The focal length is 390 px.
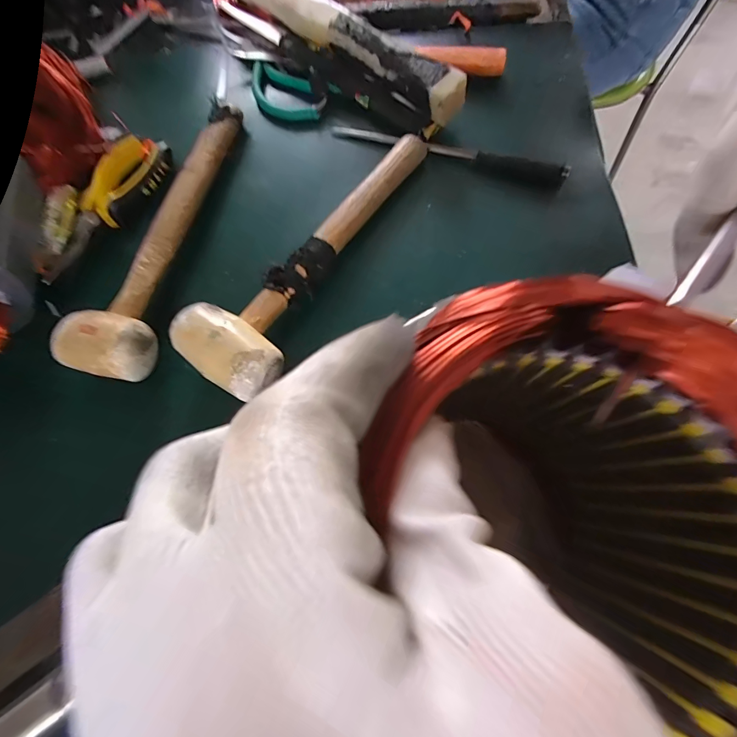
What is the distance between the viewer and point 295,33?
386 millimetres

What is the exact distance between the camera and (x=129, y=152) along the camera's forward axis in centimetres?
34.6

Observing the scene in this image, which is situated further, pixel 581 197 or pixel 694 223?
pixel 581 197

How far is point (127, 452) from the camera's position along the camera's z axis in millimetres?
503

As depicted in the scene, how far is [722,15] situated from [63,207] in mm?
2606

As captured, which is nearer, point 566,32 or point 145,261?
point 145,261

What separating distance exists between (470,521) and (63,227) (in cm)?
41.9

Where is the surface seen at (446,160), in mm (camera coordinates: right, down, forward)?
(69, -184, 342)

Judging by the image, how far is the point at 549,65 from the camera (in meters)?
0.38

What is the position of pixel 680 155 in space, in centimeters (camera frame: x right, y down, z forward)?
(106.0, -72.4, 131.4)

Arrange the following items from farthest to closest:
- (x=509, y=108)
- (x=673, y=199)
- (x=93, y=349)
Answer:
(x=673, y=199) > (x=509, y=108) > (x=93, y=349)

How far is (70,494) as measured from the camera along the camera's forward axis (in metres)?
0.44

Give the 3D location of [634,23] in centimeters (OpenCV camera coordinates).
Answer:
(48.6, -63.1, 70.9)

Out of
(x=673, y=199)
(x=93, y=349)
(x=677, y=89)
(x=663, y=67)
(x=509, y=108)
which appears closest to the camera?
(x=93, y=349)

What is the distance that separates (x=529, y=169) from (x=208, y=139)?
0.28 m

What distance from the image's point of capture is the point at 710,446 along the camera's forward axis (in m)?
0.11

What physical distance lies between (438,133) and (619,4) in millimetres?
696

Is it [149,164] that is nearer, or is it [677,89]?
[149,164]

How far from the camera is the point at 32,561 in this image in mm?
370

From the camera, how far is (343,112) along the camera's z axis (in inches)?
14.37

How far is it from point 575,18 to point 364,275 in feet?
2.77

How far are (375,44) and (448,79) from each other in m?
0.08

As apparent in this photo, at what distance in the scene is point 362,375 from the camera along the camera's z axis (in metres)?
0.07
